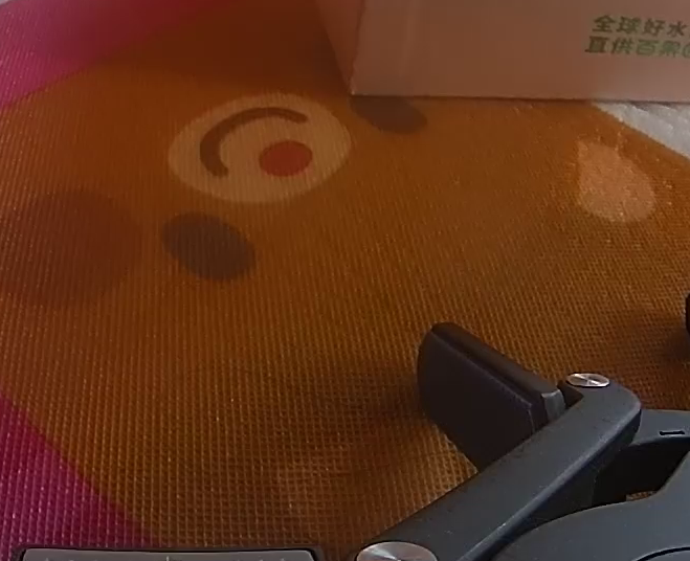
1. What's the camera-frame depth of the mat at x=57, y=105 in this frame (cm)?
21.0
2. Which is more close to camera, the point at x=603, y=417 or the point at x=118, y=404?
point at x=603, y=417
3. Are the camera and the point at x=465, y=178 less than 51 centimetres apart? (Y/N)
Y
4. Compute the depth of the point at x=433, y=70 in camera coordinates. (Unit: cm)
22.6
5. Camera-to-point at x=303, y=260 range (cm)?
18.4
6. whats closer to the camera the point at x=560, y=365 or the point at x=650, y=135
point at x=560, y=365
